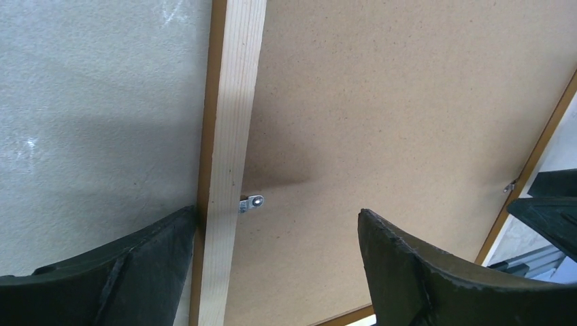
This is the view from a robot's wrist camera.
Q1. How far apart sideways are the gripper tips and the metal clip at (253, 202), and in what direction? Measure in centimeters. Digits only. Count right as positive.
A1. -1.4

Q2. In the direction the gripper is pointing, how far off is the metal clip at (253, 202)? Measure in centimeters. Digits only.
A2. 1.1

